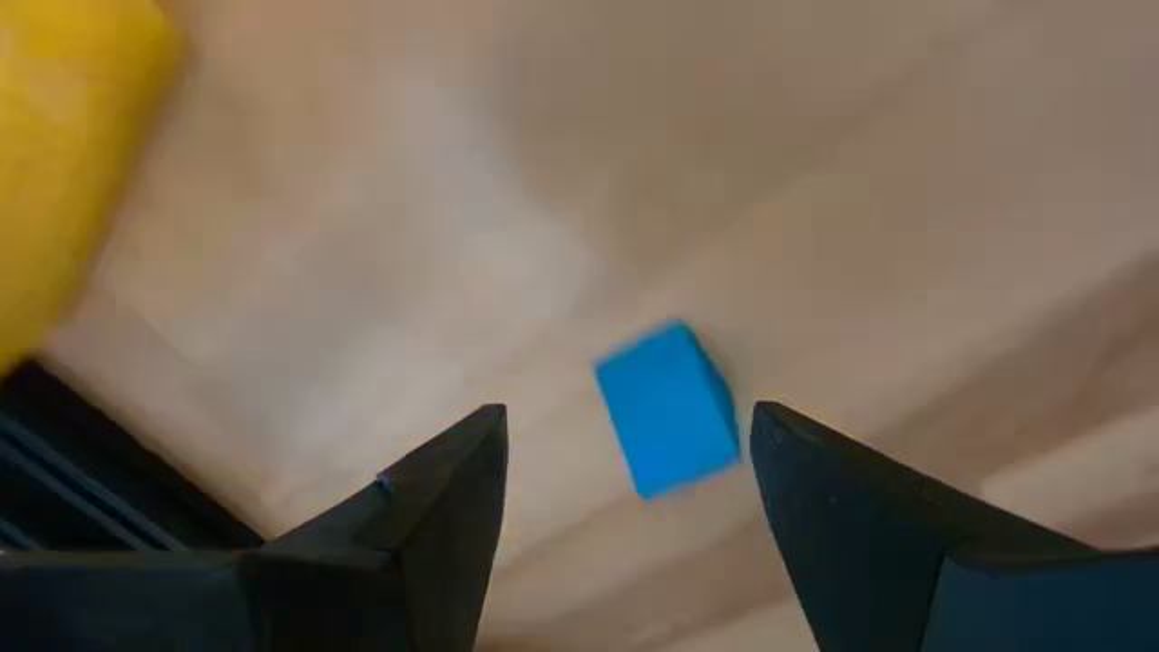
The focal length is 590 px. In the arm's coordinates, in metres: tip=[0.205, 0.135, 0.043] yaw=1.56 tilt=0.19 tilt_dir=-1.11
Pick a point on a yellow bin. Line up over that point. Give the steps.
Yellow bin: at (86, 47)
Going straight down, the gripper lands at: (657, 312)
Gap right in the picture ≈ -0.123 m
Gap up in the picture ≈ 0.066 m
Picture right, in the arm's axes = (cos(yaw), sin(yaw)) = (cos(1.56), sin(1.56)) = (0.011, 1.000)
Picture up, in the arm's axes = (-sin(yaw), cos(yaw)) = (-1.000, 0.011)
Move = gap right × picture right + gap up × picture up = -0.123 × (0.011, 1.000) + 0.066 × (-1.000, 0.011) = (-0.067, -0.122) m
Goal = tip + move = (0.205, 0.135) + (-0.067, -0.122) = (0.138, 0.013) m
Distance to move = √((-0.067)² + (-0.122)²) = 0.139 m
Lined up already (within 0.02 m)? 0.139 ≥ 0.02, so no
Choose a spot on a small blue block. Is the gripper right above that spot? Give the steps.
Small blue block: at (661, 383)
Going straight down, the gripper lands at: (657, 312)
Gap right in the picture ≈ 0.003 m
Gap up in the picture ≈ -0.017 m
Picture right, in the arm's axes = (cos(yaw), sin(yaw)) = (cos(1.56), sin(1.56)) = (0.011, 1.000)
Picture up, in the arm's axes = (-sin(yaw), cos(yaw)) = (-1.000, 0.011)
Move = gap right × picture right + gap up × picture up = 0.003 × (0.011, 1.000) + (-0.017) × (-1.000, 0.011) = (0.017, 0.003) m
Goal = tip + move = (0.205, 0.135) + (0.017, 0.003) = (0.222, 0.138) m
Distance to move = √(0.017² + 0.003²) = 0.017 m
Lined up (within 0.02 m)? 0.017 < 0.02, so yes
